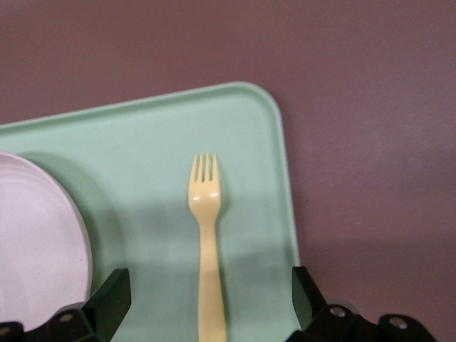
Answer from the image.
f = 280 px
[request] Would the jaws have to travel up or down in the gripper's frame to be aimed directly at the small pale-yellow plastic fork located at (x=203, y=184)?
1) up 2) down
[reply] 1)
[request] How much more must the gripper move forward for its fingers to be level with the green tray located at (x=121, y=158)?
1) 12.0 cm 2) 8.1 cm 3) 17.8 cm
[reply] 2)
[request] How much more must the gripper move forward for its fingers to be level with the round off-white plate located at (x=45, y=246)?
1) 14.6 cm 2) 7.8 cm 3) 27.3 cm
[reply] 2)
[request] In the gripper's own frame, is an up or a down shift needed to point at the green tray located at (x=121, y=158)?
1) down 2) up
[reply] 2)
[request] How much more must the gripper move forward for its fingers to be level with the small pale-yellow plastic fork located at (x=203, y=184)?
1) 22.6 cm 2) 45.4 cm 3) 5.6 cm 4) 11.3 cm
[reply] 3)
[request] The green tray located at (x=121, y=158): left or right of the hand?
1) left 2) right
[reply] 1)
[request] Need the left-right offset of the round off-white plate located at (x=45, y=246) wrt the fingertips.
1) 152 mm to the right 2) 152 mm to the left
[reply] 2)
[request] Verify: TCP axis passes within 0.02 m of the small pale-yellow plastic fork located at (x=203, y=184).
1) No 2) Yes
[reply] 1)
